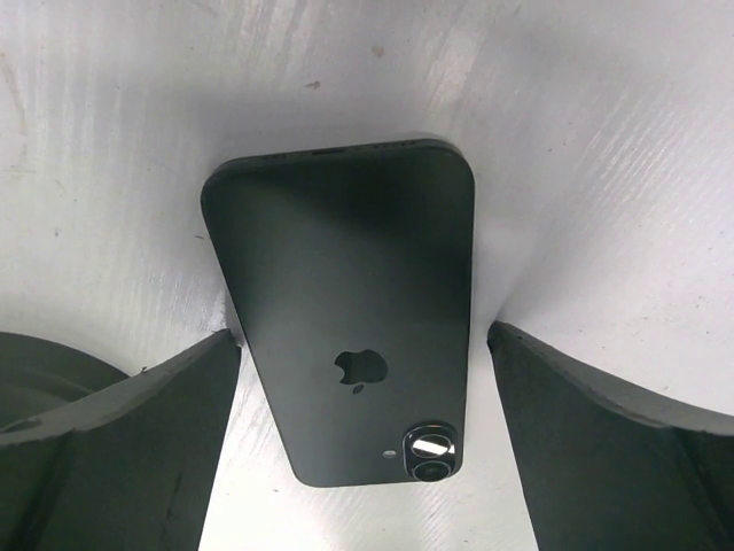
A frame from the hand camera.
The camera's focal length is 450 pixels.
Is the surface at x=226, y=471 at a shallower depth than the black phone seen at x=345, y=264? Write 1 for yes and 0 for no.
0

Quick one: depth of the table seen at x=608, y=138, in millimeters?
It's 111 millimeters away.

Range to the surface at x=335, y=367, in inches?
Close to 5.9 inches.

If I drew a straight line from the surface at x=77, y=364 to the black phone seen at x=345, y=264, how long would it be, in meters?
Just about 0.101 meters.

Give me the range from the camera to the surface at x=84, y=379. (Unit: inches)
Its depth is about 5.9 inches.

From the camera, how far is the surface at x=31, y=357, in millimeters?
Approximately 145 millimeters.

